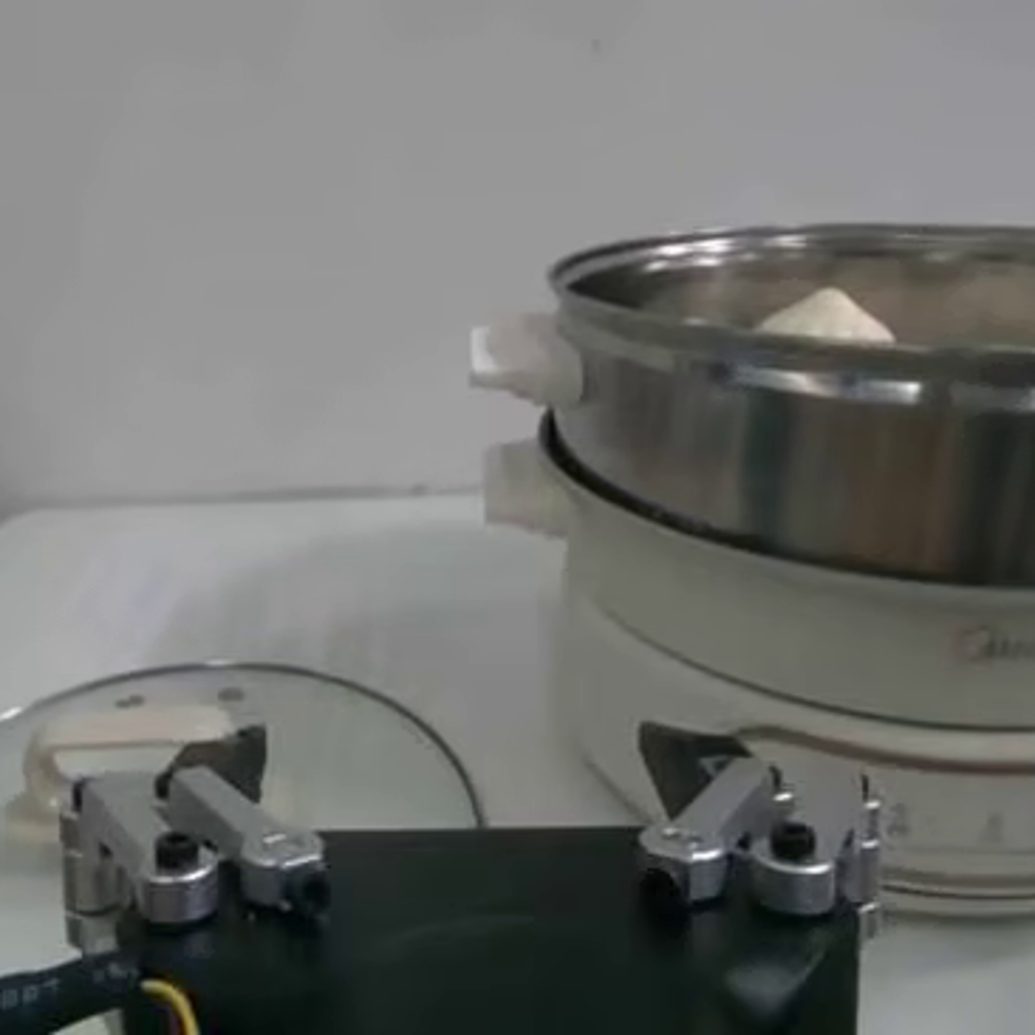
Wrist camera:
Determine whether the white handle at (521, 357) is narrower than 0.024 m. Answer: No
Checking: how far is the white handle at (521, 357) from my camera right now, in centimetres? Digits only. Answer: 37.4
